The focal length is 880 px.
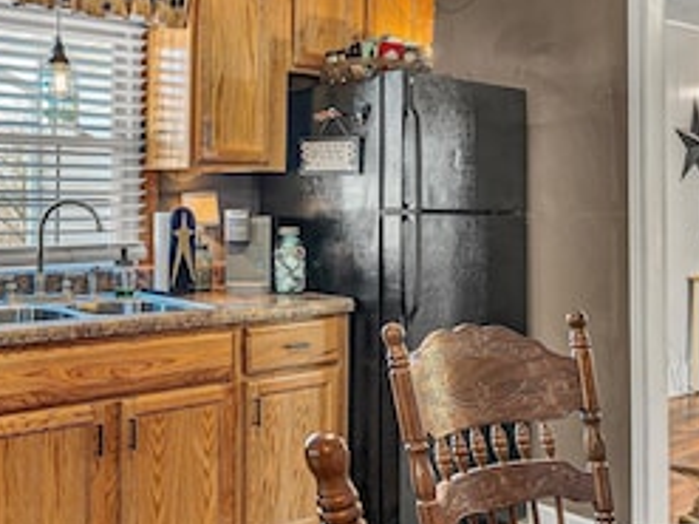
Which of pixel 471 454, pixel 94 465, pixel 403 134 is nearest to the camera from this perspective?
pixel 471 454

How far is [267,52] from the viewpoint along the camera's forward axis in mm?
3363

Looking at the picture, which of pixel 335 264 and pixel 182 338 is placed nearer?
pixel 182 338

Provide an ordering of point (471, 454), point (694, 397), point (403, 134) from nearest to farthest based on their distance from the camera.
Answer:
1. point (471, 454)
2. point (403, 134)
3. point (694, 397)

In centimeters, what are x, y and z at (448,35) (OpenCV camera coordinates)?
(41, -100, 397)

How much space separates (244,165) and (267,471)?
44.3 inches

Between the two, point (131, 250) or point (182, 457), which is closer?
point (182, 457)

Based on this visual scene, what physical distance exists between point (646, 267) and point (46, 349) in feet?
6.90

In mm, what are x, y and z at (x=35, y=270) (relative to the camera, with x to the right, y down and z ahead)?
(-1136, 33, 3055)

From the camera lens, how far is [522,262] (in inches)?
145

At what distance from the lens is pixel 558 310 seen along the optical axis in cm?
364

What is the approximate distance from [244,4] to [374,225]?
3.16ft

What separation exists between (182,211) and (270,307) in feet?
1.97

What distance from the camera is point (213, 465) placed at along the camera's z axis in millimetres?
2891

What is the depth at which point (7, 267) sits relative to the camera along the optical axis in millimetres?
2998

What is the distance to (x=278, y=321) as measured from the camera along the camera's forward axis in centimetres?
305

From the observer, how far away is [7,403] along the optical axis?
2.36 metres

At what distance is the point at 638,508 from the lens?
3438mm

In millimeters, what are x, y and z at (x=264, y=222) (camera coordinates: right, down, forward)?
(-355, -163, 3562)

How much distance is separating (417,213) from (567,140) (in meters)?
0.75

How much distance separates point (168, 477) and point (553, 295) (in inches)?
66.6

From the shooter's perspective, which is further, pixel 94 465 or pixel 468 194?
pixel 468 194

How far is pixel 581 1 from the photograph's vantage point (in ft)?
11.5
